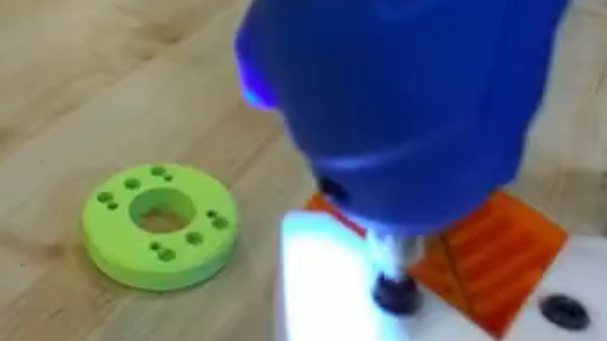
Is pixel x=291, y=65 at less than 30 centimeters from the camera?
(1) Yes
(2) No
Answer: 1
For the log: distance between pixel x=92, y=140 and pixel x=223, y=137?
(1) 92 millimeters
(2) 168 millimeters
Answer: 1
